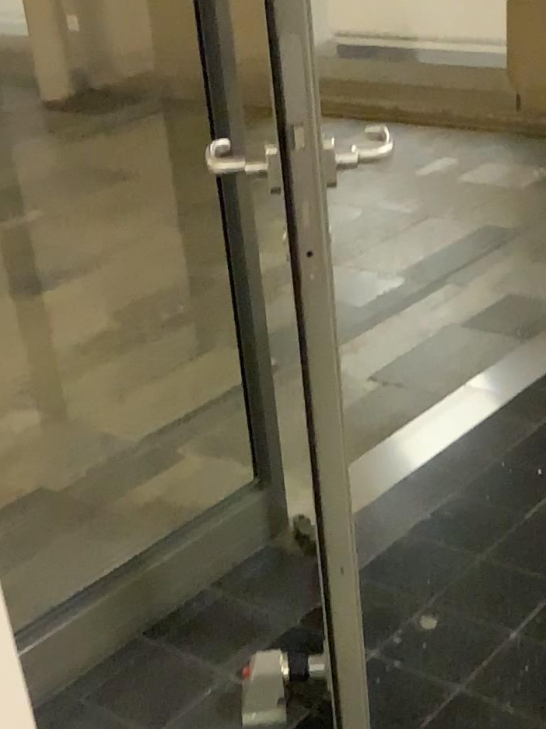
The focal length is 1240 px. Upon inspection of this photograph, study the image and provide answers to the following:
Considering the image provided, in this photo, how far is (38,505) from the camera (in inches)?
121

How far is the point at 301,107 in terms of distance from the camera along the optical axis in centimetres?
159

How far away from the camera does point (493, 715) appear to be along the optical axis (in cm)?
219

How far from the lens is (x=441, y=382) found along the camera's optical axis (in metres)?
3.51

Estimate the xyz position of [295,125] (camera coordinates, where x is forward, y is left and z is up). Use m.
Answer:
(1.58, -0.03, 0.30)

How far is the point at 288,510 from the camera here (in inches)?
109

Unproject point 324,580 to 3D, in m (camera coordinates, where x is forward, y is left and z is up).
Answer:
(2.18, -0.09, -0.38)

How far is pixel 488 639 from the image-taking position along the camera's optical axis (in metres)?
2.40

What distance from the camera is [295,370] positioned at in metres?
1.75

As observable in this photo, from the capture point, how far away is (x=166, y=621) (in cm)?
257

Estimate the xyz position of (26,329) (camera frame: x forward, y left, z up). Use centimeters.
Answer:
(222, 43, 6)

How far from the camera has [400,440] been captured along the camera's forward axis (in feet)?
10.4
